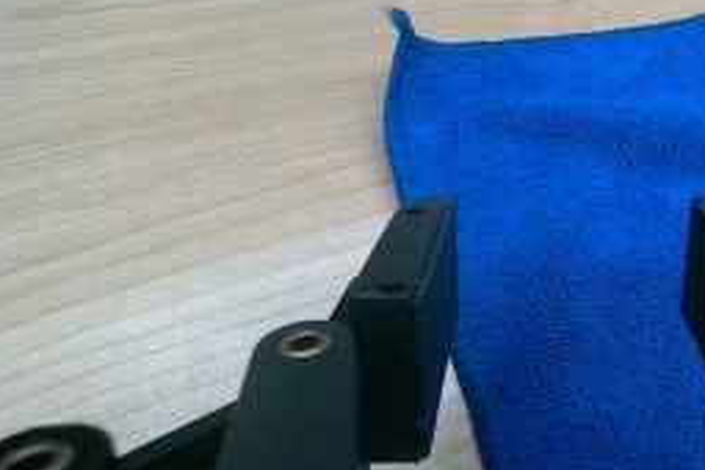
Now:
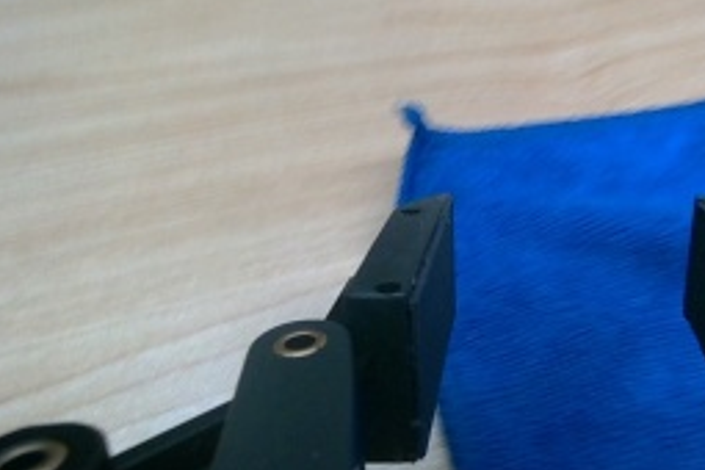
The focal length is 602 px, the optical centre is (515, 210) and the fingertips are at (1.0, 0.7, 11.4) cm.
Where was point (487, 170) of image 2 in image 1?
[470, 76]
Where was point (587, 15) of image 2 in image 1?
out of view
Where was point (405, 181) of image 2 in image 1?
[394, 84]
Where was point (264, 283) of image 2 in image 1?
[268, 170]
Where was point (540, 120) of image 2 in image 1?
[518, 35]
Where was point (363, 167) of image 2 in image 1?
[357, 77]
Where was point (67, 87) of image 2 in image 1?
[84, 11]
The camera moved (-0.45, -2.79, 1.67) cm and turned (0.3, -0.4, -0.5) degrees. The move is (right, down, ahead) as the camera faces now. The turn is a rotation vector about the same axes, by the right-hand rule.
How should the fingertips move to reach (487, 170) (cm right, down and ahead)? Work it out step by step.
Match in image 1: (470, 76)
Lens distortion: small
With the camera's turn undone = (470, 76) rotated by (-0.3, 0.4, 0.5) degrees = (475, 79)
Shift in y = 79 - 170 = -91 px
Pixels from centre = 79 - 210 = -131 px
Depth = (focal length × move down - pixels from centre × move ahead) / shift = (602 × (-2.79) - (-131) × 1.67) / (-91) = (-1679.58 - (-218.77)) / (-91) = -1460.81 / (-91) = 16.1 cm
Right of the camera = (x - centre x) × depth / focal length = (487 - 515) × 16.1 / 602 = -0.7 cm
Down from the camera = (y - centre y) × depth / focal length = (170 - 210) × 16.1 / 602 = -1.1 cm
From the fingertips = (right, down, depth) - fingertips = (-0.7, -1.1, 16.1) - (1.0, 0.7, 11.4) = (-1.7, -1.8, 4.7) cm
Between the fingers? no
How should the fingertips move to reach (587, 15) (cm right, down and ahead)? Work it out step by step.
Match in image 1: out of view, so can't triangulate
Estimated depth ≈ 21.1 cm
Right of the camera = (x - centre x) × depth / focal length = (587 - 515) × 21.1 / 602 = 2.5 cm
Down from the camera = (y - centre y) × depth / focal length = (15 - 210) × 21.1 / 602 = -6.8 cm
From the fingertips = (right, down, depth) - fingertips = (2.5, -6.8, 21.1) - (1.0, 0.7, 11.4) = (1.5, -7.5, 9.7) cm
Between the fingers? no
